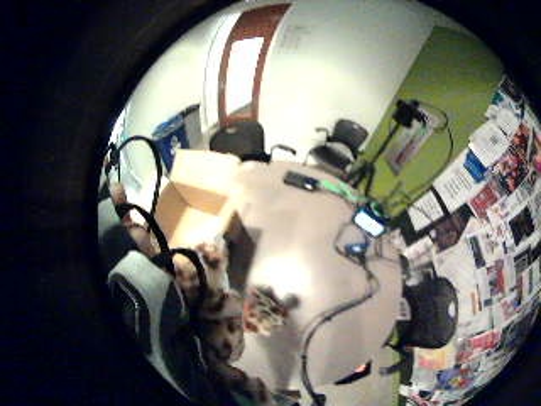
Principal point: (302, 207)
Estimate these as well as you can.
Compute the depth of pixel <366, 288> in camera coordinates. Give it in centimetres. Digits only.
=> 37.3
Checking: how far is pixel <335, 269> from my camera right now? Give it in centimetres. Digits only.
=> 40.0
In the actual world, pixel <335, 269> is how far from pixel <352, 252>? Give it in centimetres. Digits only.
=> 8.7
